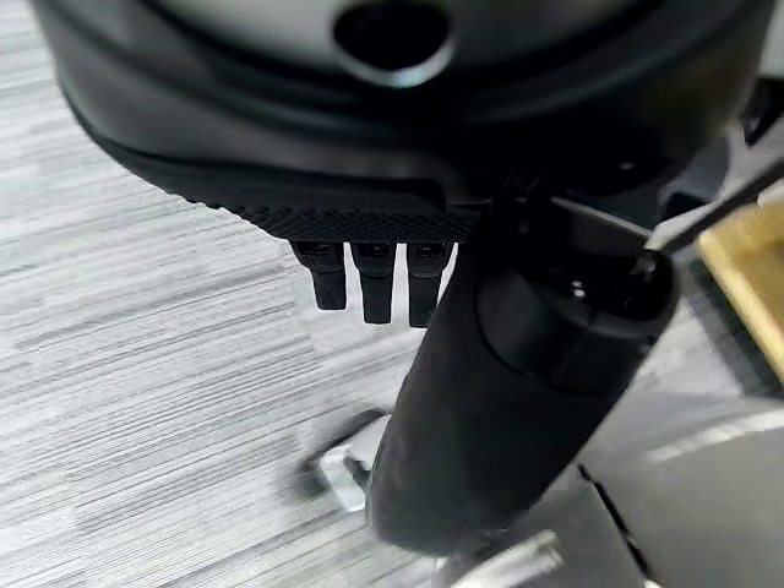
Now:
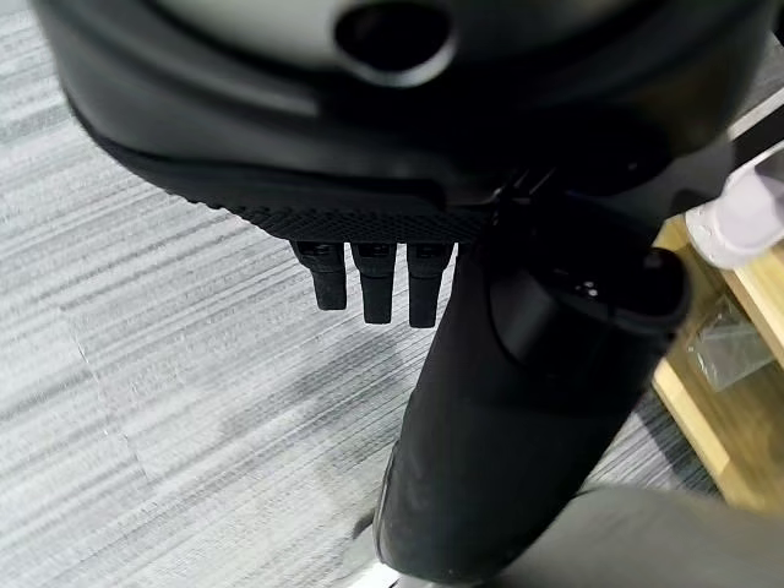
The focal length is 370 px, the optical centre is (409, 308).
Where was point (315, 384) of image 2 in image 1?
hidden
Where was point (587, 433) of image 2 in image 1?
on the gripper
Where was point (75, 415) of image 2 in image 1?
[254, 307]
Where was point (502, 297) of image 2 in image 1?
on the gripper
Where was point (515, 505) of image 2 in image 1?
on the gripper
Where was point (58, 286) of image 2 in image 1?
hidden
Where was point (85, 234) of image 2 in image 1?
hidden
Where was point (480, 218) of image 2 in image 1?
on the gripper
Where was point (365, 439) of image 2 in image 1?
hidden
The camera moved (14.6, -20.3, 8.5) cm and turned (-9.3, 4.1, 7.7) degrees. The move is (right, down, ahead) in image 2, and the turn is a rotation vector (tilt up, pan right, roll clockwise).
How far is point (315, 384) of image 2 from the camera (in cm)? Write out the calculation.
Same point in image 1: hidden, so can't triangulate
Depth ≈ 54.4 cm
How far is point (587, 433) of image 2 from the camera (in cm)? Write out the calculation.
Same point in image 1: it moves with the camera, so can't triangulate
Depth ≈ 6.5 cm
